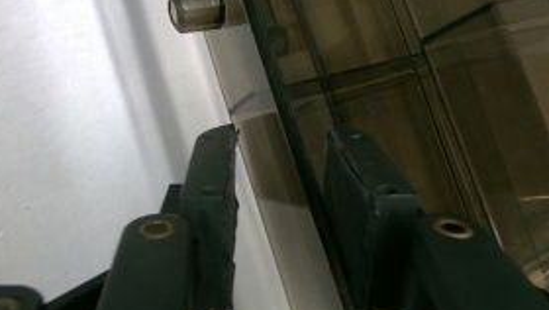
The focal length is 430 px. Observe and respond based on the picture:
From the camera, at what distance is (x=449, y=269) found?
6.1cm

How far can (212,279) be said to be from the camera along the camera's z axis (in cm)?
6.9

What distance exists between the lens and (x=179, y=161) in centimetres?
14.0

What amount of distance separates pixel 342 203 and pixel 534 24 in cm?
4.5

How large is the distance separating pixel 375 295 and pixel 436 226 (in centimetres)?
1.6

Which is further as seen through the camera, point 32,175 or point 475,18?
point 32,175

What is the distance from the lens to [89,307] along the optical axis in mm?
62

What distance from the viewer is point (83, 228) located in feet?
0.412

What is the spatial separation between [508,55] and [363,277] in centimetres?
4.7

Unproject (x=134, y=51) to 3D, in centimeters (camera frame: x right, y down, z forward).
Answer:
(-4.8, -3.5, 14.0)

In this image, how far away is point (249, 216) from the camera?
147 millimetres

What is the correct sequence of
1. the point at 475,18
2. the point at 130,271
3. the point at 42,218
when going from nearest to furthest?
the point at 130,271 < the point at 475,18 < the point at 42,218

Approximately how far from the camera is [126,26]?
0.459ft

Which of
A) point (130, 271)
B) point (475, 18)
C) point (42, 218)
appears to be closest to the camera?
point (130, 271)

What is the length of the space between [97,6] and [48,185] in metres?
0.061

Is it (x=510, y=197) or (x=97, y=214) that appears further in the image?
(x=97, y=214)

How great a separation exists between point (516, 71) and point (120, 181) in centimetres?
10.9

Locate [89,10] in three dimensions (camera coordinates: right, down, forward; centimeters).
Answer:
(-6.2, -4.8, 13.6)

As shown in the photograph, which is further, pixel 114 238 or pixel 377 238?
pixel 114 238

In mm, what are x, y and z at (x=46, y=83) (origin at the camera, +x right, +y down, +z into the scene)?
(-71, -22, 127)

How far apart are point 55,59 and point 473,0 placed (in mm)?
117

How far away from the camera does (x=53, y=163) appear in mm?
125

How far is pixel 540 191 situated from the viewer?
8.1 centimetres
